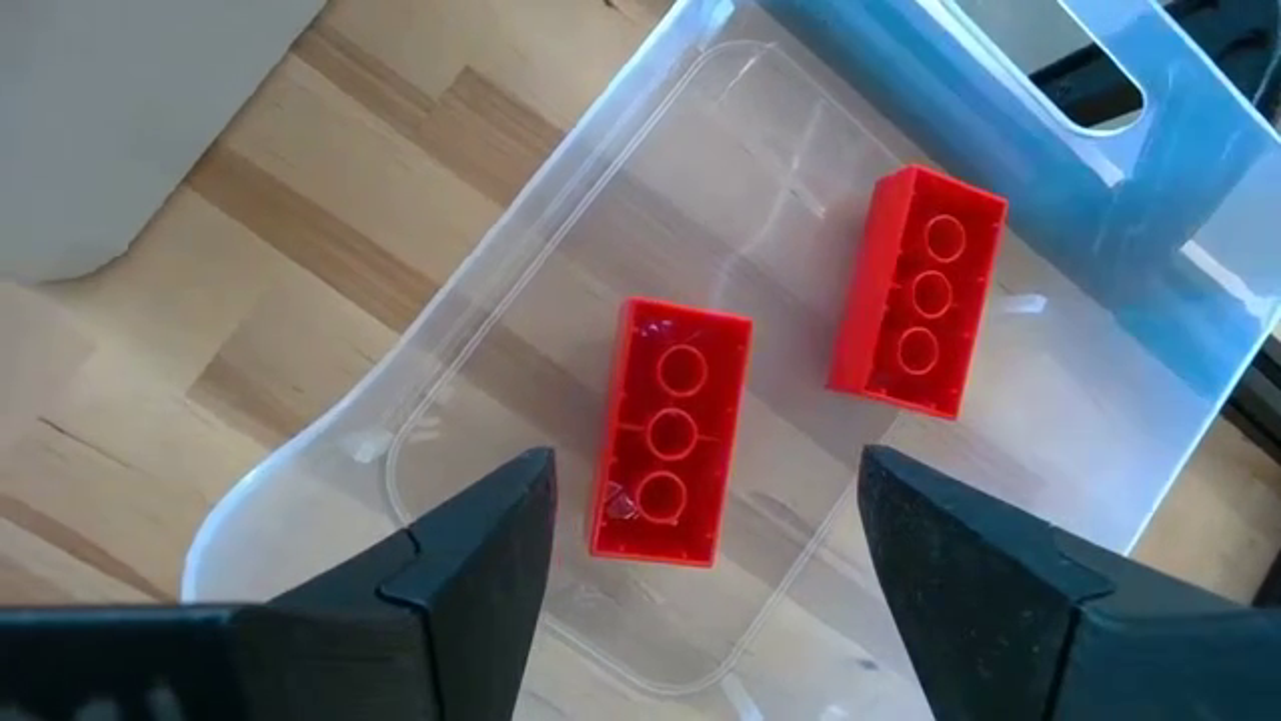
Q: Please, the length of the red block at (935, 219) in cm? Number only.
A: 6.3
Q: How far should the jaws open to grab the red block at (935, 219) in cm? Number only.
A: 3.6
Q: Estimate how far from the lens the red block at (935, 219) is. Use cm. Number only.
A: 17.8
